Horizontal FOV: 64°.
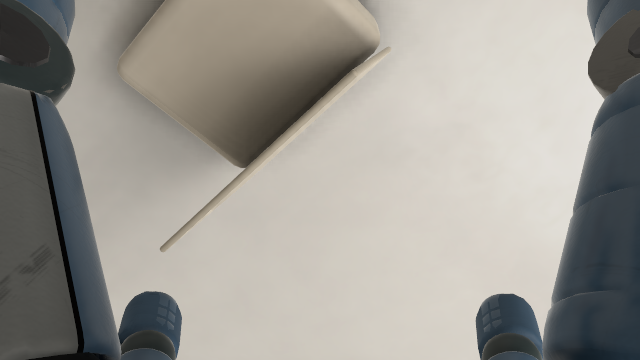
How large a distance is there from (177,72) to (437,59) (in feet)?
0.672

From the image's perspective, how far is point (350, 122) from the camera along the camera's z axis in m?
0.447

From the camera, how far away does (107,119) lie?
0.448m

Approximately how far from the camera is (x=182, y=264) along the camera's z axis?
544 millimetres

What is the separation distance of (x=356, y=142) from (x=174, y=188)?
18.0 cm

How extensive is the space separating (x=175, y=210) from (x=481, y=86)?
308 millimetres

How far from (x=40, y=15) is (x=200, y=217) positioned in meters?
0.212

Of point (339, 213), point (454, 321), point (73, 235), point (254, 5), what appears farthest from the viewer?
point (454, 321)

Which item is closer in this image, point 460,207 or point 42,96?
point 42,96

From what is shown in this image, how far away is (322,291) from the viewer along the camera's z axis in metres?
0.565

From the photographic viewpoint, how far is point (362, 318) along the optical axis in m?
0.589

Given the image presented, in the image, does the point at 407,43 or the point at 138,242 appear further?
the point at 138,242

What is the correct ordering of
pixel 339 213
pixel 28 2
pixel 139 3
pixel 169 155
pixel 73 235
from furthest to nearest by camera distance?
pixel 339 213, pixel 169 155, pixel 139 3, pixel 28 2, pixel 73 235

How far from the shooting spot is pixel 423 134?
0.453m

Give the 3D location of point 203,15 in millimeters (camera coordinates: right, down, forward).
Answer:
(-79, -112, 346)

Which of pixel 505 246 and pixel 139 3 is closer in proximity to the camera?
pixel 139 3

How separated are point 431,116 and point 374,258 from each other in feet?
0.562

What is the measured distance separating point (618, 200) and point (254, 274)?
513mm

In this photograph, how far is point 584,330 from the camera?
0.053 m

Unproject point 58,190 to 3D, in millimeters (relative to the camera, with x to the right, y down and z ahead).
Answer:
(-32, 1, 62)

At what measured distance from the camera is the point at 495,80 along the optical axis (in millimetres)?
423

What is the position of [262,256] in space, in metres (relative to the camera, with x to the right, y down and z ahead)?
(-0.061, 0.081, 0.536)

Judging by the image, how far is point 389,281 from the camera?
1.821 feet
